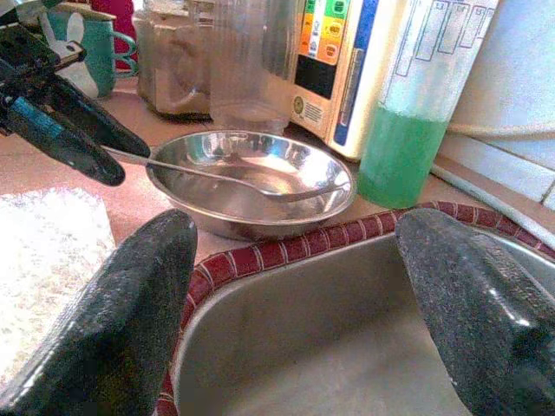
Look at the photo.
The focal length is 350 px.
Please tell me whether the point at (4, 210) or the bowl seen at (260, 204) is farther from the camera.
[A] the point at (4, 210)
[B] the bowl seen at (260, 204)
B
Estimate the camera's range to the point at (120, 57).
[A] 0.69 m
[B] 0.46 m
B
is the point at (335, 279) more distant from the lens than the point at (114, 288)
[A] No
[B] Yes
B
